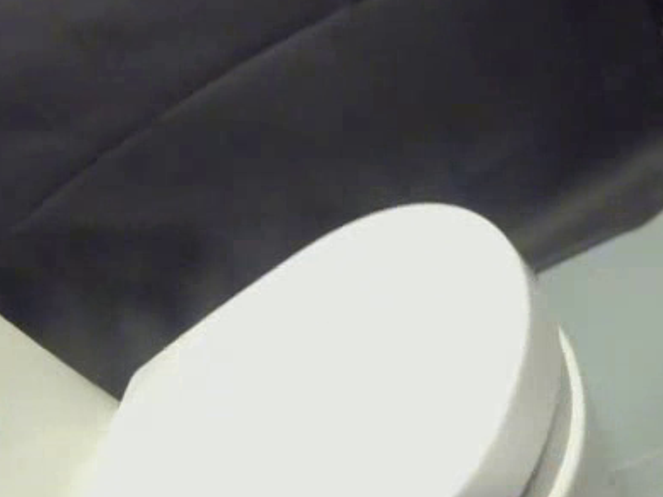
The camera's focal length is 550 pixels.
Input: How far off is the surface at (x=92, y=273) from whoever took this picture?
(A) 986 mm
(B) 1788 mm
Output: (A)
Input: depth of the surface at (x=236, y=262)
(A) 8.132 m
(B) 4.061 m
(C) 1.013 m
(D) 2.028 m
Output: (C)
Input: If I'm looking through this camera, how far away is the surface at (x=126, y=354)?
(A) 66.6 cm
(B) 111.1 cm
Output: (B)
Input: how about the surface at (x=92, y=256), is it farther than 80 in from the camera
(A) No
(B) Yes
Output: (A)
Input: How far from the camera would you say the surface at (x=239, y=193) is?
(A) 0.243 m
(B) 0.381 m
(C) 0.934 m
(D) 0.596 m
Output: (C)
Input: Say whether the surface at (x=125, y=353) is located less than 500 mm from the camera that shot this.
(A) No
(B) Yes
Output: (A)
